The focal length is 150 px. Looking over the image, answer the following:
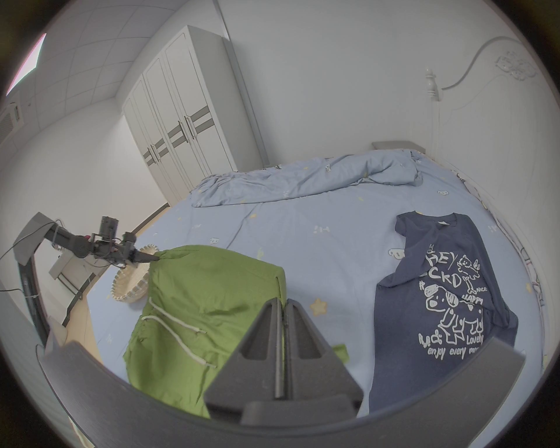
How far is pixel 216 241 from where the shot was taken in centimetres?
55.2

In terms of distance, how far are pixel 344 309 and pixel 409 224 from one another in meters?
0.292

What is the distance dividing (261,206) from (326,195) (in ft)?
0.941

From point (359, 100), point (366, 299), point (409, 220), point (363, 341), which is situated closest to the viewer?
point (363, 341)

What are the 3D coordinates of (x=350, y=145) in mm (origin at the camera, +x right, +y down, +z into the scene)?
(687, -759, 1289)

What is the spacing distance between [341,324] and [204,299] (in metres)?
0.262

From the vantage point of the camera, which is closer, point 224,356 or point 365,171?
point 224,356

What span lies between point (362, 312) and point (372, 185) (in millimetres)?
531

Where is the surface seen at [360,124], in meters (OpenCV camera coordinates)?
(0.743, -0.915, 1.131)

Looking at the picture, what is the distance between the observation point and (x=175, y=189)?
1.780 m

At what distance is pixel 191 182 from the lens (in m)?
1.593

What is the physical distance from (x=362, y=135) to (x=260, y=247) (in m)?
1.431

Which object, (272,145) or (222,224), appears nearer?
(222,224)

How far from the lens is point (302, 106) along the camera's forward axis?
47.27 inches

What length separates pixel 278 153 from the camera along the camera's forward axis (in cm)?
159.4

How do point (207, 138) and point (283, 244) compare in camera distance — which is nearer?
point (283, 244)

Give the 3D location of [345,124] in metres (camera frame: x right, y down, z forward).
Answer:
(0.613, -0.923, 1.181)

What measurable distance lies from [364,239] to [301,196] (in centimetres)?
34.8

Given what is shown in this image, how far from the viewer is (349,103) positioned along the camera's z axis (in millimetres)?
1051

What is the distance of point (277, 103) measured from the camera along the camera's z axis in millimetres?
1243

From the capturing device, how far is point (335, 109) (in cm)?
112.6

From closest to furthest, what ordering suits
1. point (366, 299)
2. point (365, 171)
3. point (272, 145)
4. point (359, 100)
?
point (366, 299)
point (365, 171)
point (359, 100)
point (272, 145)

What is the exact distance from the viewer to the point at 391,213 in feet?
1.369
